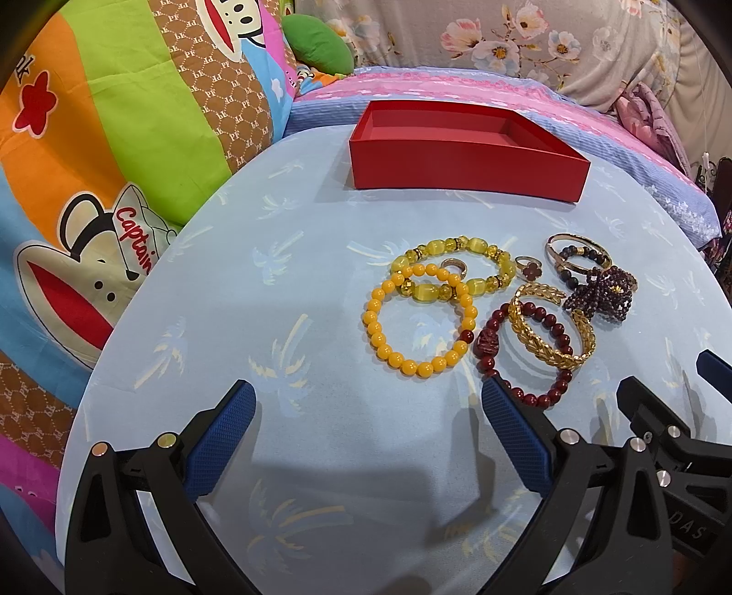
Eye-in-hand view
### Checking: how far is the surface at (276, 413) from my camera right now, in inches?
4.7 inches

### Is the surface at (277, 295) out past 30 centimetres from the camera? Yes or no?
no

